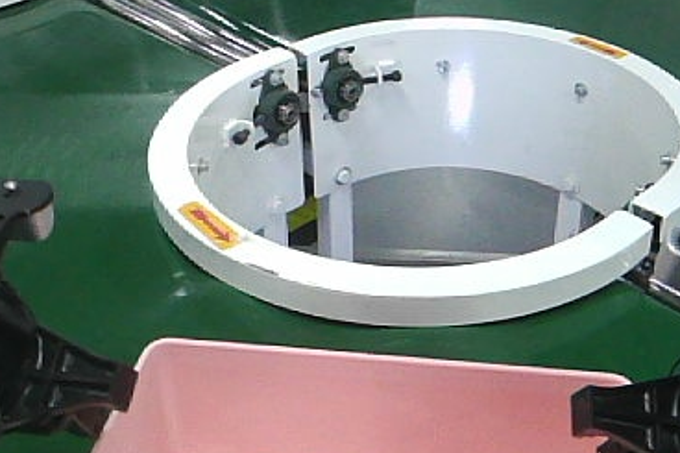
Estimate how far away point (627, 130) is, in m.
1.166
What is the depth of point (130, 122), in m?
1.105
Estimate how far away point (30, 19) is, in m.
1.454
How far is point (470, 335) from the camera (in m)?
0.762
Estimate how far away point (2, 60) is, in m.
1.286
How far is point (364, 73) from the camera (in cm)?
127.1
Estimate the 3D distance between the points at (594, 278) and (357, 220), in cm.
61.4
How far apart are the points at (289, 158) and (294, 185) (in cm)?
4.4
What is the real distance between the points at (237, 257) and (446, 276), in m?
0.186
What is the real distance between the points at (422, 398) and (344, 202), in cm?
74.3
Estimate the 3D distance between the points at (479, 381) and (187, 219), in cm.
37.3
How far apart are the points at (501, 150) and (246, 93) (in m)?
0.408
